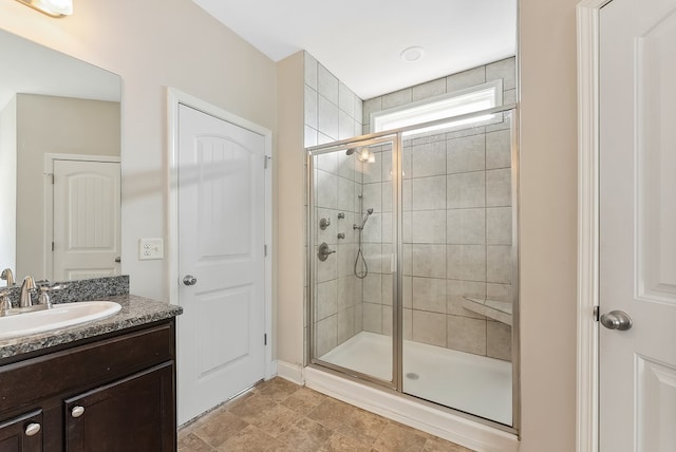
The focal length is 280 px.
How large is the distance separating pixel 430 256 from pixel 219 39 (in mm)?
2356

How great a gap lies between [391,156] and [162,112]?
4.98ft

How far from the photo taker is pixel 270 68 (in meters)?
2.37

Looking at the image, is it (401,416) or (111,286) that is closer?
(111,286)

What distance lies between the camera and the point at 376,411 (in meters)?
1.88

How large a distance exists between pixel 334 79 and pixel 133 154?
6.12ft

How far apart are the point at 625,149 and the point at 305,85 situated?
2045 mm

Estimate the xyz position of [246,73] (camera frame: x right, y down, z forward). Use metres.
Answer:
(-0.71, -1.19, 2.15)

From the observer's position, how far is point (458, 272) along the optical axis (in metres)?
2.40

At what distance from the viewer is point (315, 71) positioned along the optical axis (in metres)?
2.39

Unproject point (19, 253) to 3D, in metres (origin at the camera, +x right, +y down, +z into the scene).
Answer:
(-1.37, 0.12, 1.19)

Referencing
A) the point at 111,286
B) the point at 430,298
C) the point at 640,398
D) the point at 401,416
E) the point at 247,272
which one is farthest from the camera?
the point at 430,298

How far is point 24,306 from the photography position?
1119 millimetres

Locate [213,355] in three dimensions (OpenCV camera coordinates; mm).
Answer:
(-848, 884, 1885)

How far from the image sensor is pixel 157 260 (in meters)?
1.62

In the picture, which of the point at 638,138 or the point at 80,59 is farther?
the point at 80,59

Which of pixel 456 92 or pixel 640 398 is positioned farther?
pixel 456 92

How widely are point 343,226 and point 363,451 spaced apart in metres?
1.62

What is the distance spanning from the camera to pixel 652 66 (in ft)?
2.99

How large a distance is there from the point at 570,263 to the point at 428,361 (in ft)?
5.03

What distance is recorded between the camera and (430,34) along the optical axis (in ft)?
6.86

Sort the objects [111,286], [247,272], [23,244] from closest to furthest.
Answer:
1. [23,244]
2. [111,286]
3. [247,272]

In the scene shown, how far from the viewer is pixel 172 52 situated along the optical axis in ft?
5.58
